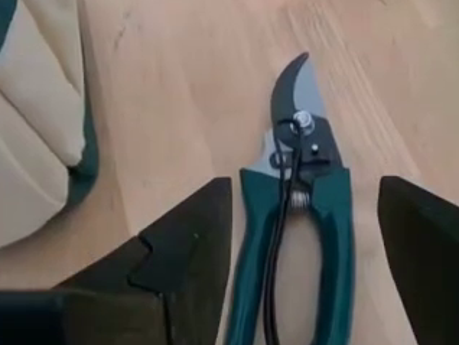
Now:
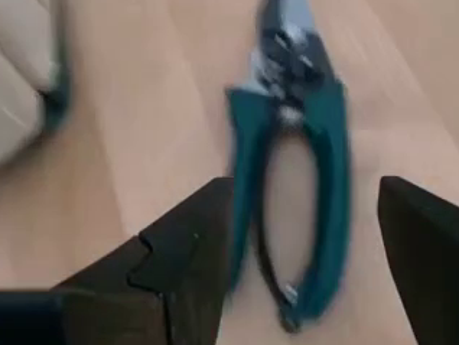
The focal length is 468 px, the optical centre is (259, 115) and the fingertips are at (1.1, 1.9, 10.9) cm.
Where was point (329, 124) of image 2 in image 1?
[335, 207]
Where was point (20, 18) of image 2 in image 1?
[59, 108]
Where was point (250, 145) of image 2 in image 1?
[260, 224]
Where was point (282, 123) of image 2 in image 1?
[291, 205]
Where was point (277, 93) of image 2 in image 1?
[287, 175]
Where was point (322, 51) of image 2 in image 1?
[330, 135]
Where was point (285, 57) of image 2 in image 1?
[294, 140]
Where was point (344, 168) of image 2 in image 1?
[348, 250]
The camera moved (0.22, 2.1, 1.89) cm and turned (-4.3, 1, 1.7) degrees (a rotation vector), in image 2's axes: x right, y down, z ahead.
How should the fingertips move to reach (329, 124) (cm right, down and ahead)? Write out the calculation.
Match in image 1: (335, 207)
Lens distortion: small
Without the rotation = (335, 207) rotated by (4.3, -1, -1.7) degrees = (328, 169)
Shift in y = 169 − 124 = 45 px
Pixels from centre = 169 − 115 = 54 px
Depth = (focal length × move down − pixels from centre × move ahead) / shift = (468 × 2.1 − 54 × 1.89) / 45 = (982.8 − 102.06) / 45 = 880.74 / 45 = 19.6 cm
Right of the camera = (x − centre x) × depth / focal length = (329 − 259) × 19.6 / 468 = 2.9 cm
Down from the camera = (y − centre y) × depth / focal length = (124 − 115) × 19.6 / 468 = 0.4 cm
Offset = (right, down, depth) − fingertips = (2.9, 0.4, 19.6) − (1.1, 1.9, 10.9) = (1.8, -1.5, 8.7) cm
If I closed now, would that point be between the fingertips? no
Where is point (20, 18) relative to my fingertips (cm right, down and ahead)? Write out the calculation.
Match in image 1: (59, 108)
Lens distortion: small
Without the rotation = (59, 108) rotated by (4.3, -1, -1.7) degrees = (48, 79)
Shift in y = 79 − 18 = 61 px
Pixels from centre = 79 − 115 = -36 px
Depth = (focal length × move down − pixels from centre × move ahead) / shift = (468 × 2.1 − (-36) × 1.89) / 61 = (982.8 − (-68.04)) / 61 = 1050.84 / 61 = 17.2 cm
Right of the camera = (x − centre x) × depth / focal length = (20 − 259) × 17.2 / 468 = -8.8 cm
Down from the camera = (y − centre y) × depth / focal length = (18 − 115) × 17.2 / 468 = -3.6 cm
Offset = (right, down, depth) − fingertips = (-8.8, -3.6, 17.2) − (1.1, 1.9, 10.9) = (-9.9, -5.5, 6.3) cm
If I closed now, would that point be between the fingertips? no
